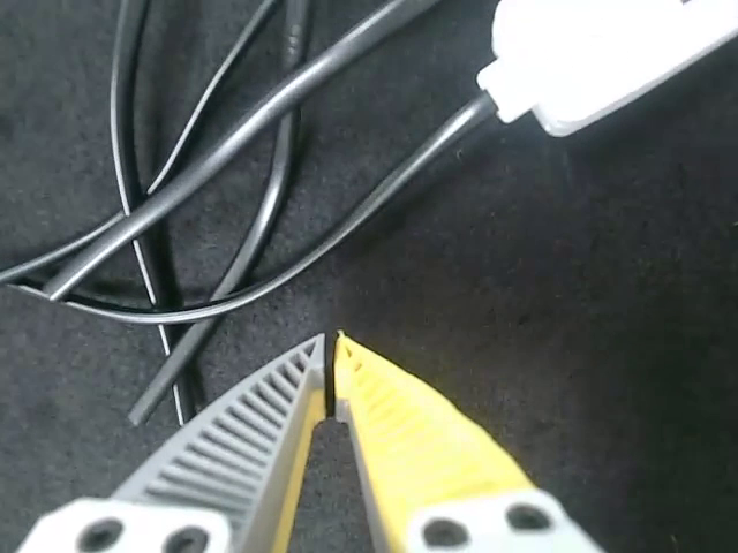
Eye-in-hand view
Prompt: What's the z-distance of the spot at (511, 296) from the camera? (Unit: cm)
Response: 13.0

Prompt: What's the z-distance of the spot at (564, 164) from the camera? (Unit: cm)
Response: 12.2

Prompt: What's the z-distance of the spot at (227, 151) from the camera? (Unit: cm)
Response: 10.8

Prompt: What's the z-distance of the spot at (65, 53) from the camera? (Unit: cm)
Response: 12.0

